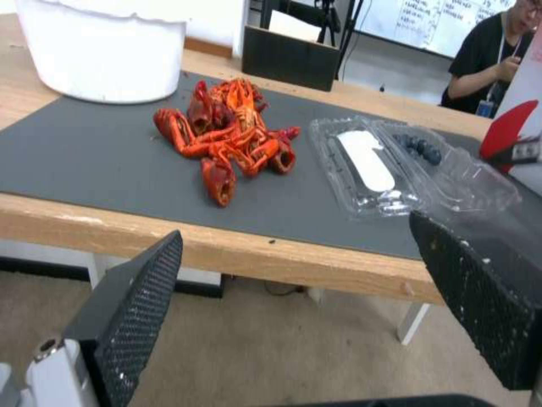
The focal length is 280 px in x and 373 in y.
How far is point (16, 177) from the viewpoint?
0.742 ft

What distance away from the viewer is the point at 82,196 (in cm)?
22.7

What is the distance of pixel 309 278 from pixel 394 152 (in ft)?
0.75

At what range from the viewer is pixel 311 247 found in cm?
23.8

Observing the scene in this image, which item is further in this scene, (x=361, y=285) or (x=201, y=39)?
(x=201, y=39)

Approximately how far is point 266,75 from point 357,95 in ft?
0.83

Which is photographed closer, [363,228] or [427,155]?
[363,228]

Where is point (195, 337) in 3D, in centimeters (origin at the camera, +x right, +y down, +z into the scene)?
(-27.7, 36.9, 102.0)

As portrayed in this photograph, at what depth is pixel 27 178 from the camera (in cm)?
22.8

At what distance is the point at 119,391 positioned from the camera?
0.244ft

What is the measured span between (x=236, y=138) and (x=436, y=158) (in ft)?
0.98

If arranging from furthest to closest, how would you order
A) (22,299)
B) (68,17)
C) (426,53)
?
(426,53)
(22,299)
(68,17)

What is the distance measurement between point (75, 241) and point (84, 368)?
18.3 centimetres

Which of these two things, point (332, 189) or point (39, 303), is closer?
point (332, 189)

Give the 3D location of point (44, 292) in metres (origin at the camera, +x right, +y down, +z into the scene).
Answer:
(-0.865, 0.250, 1.044)

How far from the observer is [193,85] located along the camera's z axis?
0.50 m

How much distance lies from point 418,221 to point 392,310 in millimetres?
1373

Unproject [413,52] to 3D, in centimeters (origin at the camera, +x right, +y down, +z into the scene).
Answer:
(148.5, -118.2, 278.4)

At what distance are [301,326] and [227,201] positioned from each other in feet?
3.24

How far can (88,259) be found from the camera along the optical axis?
3.195ft

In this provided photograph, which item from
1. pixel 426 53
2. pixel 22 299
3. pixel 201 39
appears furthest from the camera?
pixel 426 53

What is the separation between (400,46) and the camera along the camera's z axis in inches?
102.43

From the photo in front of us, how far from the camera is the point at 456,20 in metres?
2.49
